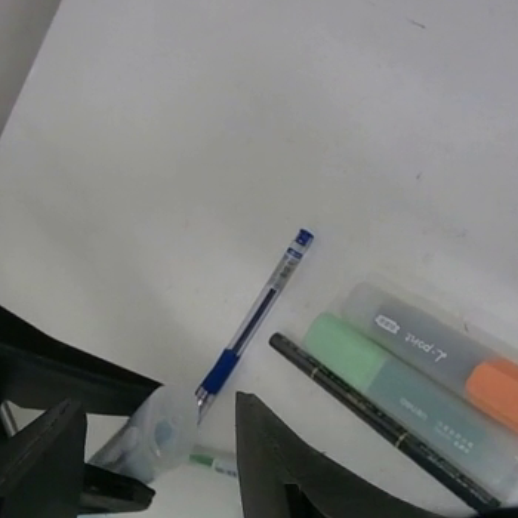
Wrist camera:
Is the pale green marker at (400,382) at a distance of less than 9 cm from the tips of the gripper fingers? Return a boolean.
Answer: false
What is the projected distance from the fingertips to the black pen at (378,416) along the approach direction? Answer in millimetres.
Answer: 67 mm
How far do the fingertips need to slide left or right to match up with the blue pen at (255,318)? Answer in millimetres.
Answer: right: 50 mm
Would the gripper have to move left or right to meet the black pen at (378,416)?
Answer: right
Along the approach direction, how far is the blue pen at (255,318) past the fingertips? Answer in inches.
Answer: 5.8 in
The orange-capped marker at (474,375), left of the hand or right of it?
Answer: right
